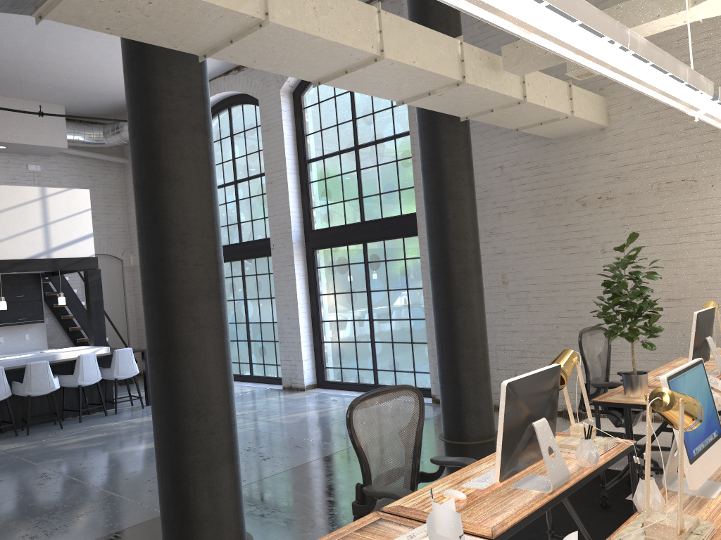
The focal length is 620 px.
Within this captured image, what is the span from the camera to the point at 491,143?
7.28 metres

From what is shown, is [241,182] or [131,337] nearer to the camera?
[241,182]

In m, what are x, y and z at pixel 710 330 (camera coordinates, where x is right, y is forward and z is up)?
(2.60, 4.64, -0.38)

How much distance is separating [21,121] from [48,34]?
124 inches

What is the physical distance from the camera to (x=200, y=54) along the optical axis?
3.52 metres

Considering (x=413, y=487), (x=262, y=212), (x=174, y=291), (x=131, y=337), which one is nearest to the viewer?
(x=413, y=487)

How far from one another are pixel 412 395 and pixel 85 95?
1034 cm

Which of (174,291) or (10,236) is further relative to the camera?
(10,236)

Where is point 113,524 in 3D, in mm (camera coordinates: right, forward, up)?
(-1843, 4650, -1824)

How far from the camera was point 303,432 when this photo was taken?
7028mm

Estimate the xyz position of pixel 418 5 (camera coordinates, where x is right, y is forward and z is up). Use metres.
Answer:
(0.57, 6.13, 2.70)

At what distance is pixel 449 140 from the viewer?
6062 mm

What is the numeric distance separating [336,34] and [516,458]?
2440mm

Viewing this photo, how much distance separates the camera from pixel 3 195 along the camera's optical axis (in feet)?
30.2

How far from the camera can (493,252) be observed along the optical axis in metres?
7.35

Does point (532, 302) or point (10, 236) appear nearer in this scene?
point (532, 302)

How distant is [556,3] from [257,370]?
984cm

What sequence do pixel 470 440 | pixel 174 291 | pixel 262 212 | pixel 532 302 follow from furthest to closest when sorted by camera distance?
pixel 262 212, pixel 532 302, pixel 470 440, pixel 174 291

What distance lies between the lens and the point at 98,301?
10119 millimetres

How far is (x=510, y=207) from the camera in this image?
7155mm

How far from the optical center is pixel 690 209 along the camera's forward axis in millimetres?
5873

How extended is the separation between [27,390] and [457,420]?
568cm

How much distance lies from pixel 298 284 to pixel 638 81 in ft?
24.8
